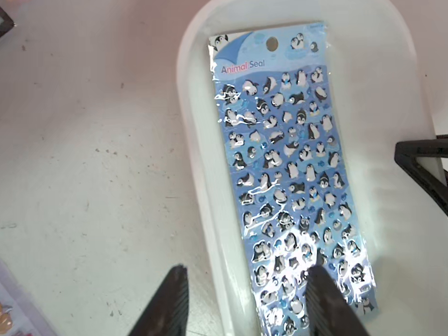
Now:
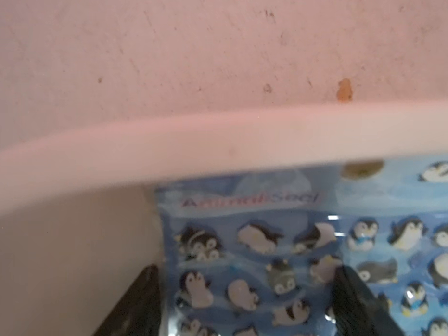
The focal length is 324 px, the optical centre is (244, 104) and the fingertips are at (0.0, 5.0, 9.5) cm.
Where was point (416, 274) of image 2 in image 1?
[311, 98]
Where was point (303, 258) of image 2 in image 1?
[268, 95]
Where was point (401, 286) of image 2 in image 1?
[307, 103]
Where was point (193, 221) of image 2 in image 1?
[226, 82]
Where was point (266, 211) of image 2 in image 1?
[255, 75]
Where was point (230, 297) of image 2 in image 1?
[245, 118]
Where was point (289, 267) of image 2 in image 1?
[264, 100]
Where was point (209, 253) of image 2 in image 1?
[234, 99]
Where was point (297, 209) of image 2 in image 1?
[260, 71]
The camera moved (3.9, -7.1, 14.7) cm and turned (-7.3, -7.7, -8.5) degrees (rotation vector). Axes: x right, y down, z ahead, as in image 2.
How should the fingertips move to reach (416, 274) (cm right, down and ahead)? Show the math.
Match in image 1: (311, 98)
Lens distortion: small
Without the rotation = (311, 98) rotated by (7.3, 7.7, 8.5) degrees = (362, 69)
Parallax in y = 69 − 274 = -205 px
Pixels from centre = 69 − 104 = -35 px
Depth = (focal length × move down − pixels from centre × move ahead) ÷ parallax = (324 × (-7.1) − (-35) × 14.7) ÷ (-205) = (-2300.4 − (-514.5)) ÷ (-205) = -1785.9 ÷ (-205) = 8.7 cm
Right of the camera ≈ 4.7 cm
Down from the camera ≈ 4.3 cm
Offset = (right, down, depth) − fingertips = (4.7, 4.3, 8.7) − (0.0, 5.0, 9.5) = (4.7, -0.7, -0.8) cm
Between the fingers? maybe
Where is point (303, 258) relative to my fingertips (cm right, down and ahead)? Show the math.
Match in image 1: (268, 95)
Lens distortion: small
Without the rotation = (268, 95) rotated by (7.3, 7.7, 8.5) degrees = (317, 60)
Parallax in y = 60 − 258 = -198 px
Pixels from centre = 60 − 104 = -44 px
Depth = (focal length × move down − pixels from centre × move ahead) ÷ parallax = (324 × (-7.1) − (-44) × 14.7) ÷ (-198) = (-2300.4 − (-646.8)) ÷ (-198) = -1653.6 ÷ (-198) = 8.4 cm
Right of the camera ≈ 1.5 cm
Down from the camera ≈ 3.7 cm
Offset = (right, down, depth) − fingertips = (1.5, 3.7, 8.4) − (0.0, 5.0, 9.5) = (1.5, -1.3, -1.1) cm
Between the fingers? maybe
